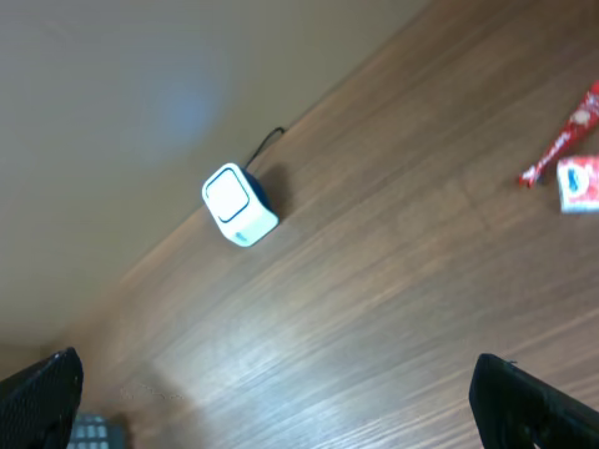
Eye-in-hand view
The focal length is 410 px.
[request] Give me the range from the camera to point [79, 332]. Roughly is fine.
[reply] 98cm
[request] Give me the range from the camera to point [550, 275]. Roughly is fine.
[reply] 46cm
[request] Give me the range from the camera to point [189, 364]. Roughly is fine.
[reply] 73cm
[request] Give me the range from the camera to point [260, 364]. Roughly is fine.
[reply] 64cm
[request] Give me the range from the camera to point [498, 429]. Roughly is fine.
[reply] 9cm
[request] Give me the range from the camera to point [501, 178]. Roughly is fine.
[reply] 52cm
